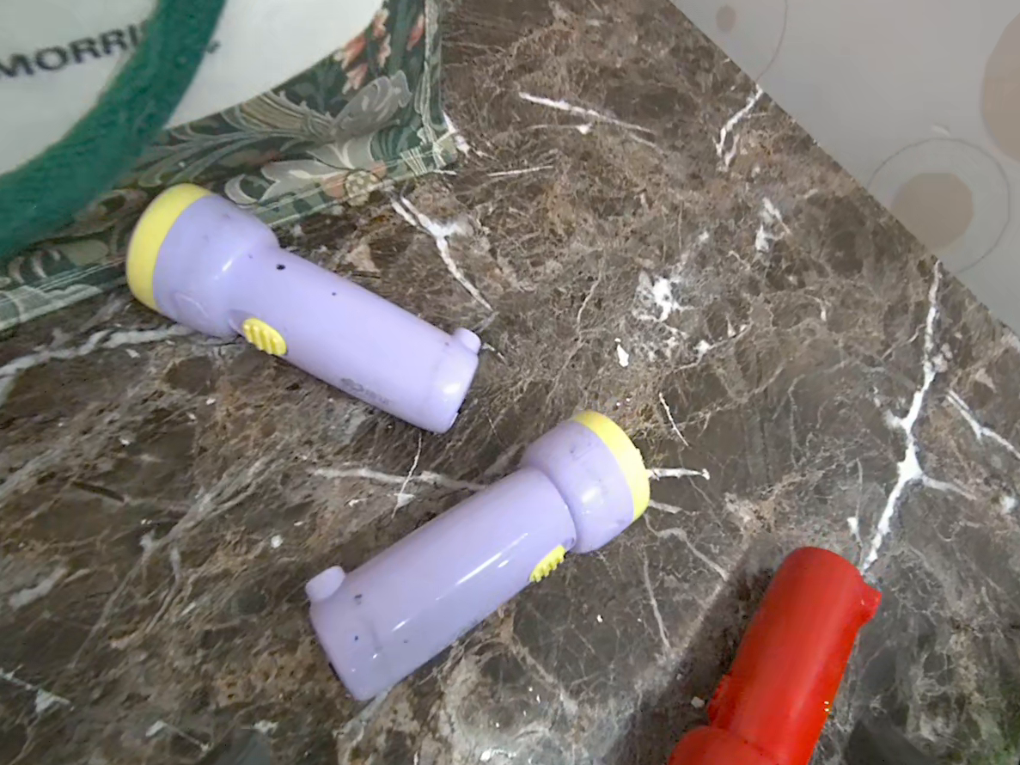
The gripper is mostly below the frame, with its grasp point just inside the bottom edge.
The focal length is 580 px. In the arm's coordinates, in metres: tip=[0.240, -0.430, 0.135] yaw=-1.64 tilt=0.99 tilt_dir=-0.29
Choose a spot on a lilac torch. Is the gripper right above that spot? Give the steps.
Lilac torch: pixel (480, 560)
Spot straight below the gripper: (450, 759)
Offset right in the picture ≈ 0.000 m
Offset up in the picture ≈ 0.054 m
Picture right, in the arm's axes = (cos(yaw), sin(yaw)) = (cos(-1.64), sin(-1.64)) = (-0.069, -0.998)
Picture up, in the arm's axes = (-sin(yaw), cos(yaw)) = (0.998, -0.069)
Move = offset right · picture right + offset up · picture up = 0.000 · (-0.069, -0.998) + 0.054 · (0.998, -0.069) = (0.054, -0.004) m
Goal = tip + move = (0.240, -0.430) + (0.054, -0.004) = (0.294, -0.434) m
Distance to move = √(0.054² + (-0.004)²) = 0.054 m
Lined up (within 0.02 m)? 0.054 ≥ 0.02, so no
